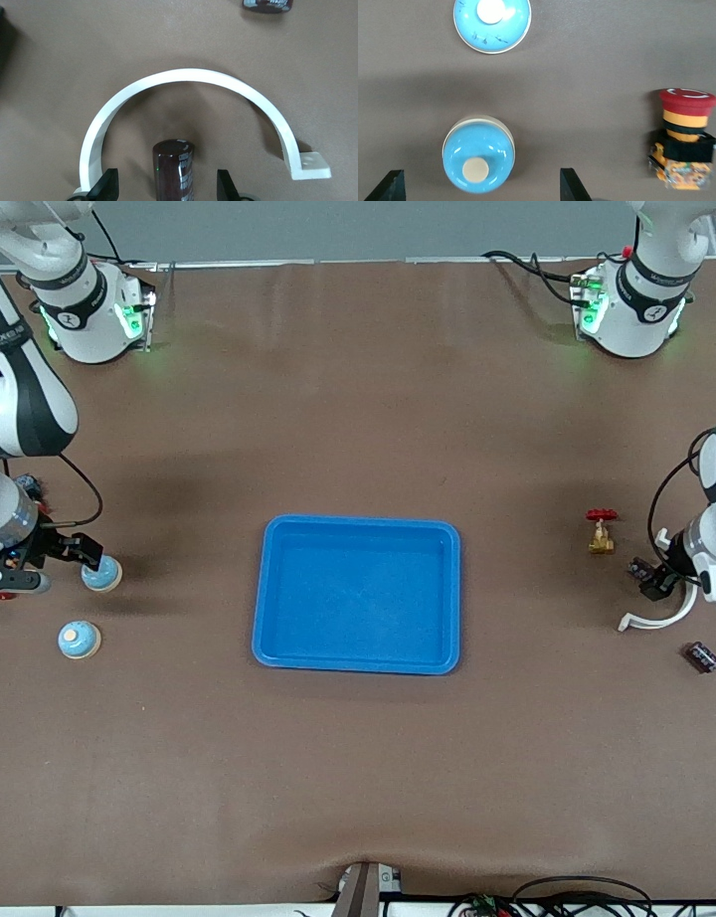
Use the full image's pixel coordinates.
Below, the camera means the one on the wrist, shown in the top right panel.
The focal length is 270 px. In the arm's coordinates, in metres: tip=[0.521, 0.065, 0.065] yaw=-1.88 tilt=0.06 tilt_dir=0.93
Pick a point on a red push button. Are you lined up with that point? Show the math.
Red push button: at (684, 138)
Going straight down, the gripper lands at: (487, 151)
Error right in the picture ≈ 0.154 m
Error up in the picture ≈ 0.005 m
Picture right, in the arm's axes = (cos(yaw), sin(yaw)) = (cos(-1.88), sin(-1.88)) = (-0.304, -0.953)
Picture up, in the arm's axes = (-sin(yaw), cos(yaw)) = (0.953, -0.304)
Move = error right * picture right + error up * picture up = 0.154 * (-0.304, -0.953) + 0.005 * (0.953, -0.304) = (-0.042, -0.148) m
Target = tip + move = (0.521, 0.065) + (-0.042, -0.148) = (0.479, -0.083) m
Length of the move = sqrt((-0.042)^2 + (-0.148)^2) = 0.154 m
Lined up (within 0.02 m)? 0.154 >= 0.02, so no
